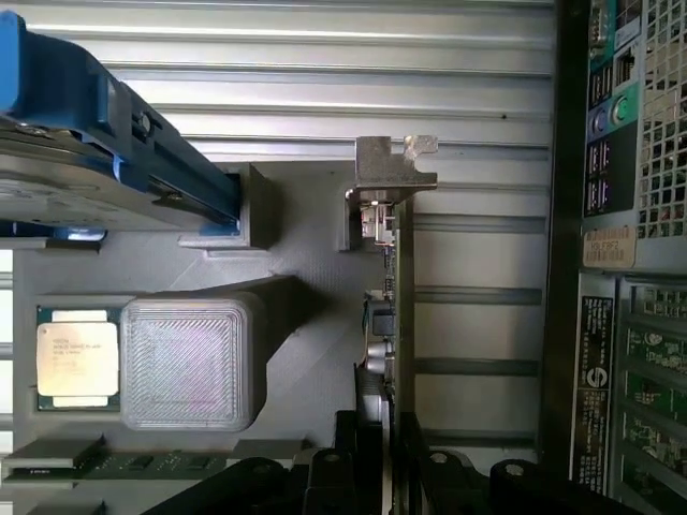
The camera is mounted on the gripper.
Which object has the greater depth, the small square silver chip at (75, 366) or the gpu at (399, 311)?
small square silver chip
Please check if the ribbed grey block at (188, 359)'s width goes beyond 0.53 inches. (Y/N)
Y.
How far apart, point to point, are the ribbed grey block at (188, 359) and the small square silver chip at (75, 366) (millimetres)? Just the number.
167
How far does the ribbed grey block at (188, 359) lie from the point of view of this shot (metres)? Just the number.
0.087
